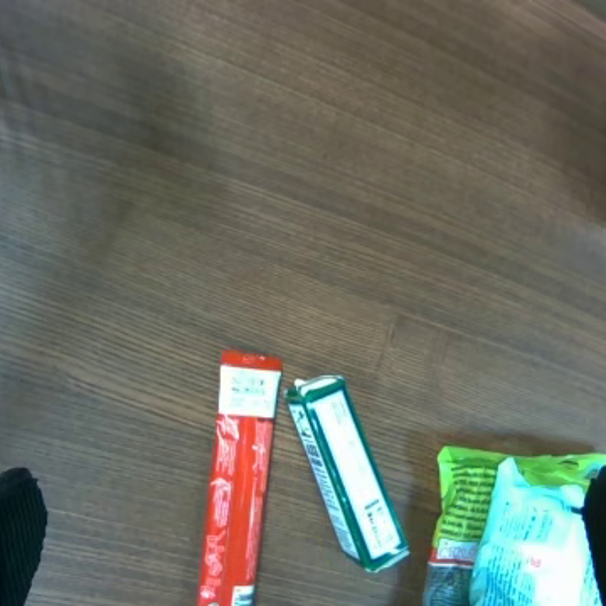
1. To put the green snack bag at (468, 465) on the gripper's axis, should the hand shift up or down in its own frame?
down
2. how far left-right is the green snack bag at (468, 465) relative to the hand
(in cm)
right 8.5 centimetres
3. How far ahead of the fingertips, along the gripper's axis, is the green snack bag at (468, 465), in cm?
16.6 centimetres
